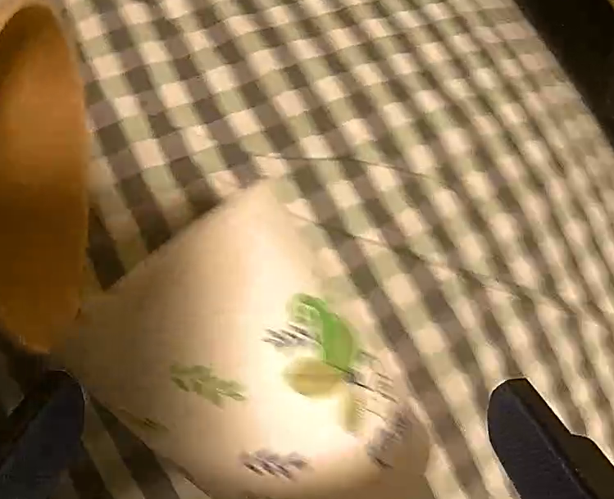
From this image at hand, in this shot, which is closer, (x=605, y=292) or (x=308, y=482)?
(x=308, y=482)

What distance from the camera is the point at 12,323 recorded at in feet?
0.316

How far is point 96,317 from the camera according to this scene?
3.90 inches

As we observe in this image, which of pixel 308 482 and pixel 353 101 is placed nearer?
pixel 308 482

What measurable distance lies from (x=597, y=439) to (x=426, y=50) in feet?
0.622

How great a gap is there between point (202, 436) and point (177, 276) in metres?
0.034

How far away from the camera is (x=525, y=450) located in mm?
90

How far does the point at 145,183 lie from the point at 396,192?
91 mm

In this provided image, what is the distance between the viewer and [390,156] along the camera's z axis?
0.624 feet

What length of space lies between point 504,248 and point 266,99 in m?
0.110

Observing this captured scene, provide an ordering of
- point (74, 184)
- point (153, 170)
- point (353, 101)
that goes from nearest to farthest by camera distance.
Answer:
point (74, 184), point (153, 170), point (353, 101)

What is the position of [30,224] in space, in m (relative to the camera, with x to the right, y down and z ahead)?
(-0.070, -0.006, 0.115)

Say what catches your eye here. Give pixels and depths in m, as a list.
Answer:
- white floral cup (265,381): 0.097 m

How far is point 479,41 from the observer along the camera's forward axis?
0.222 meters

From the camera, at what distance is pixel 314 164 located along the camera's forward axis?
0.181 metres

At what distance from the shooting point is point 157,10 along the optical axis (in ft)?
0.592

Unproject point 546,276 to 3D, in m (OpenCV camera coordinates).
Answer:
(0.101, 0.012, 0.196)

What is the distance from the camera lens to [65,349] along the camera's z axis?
0.337ft
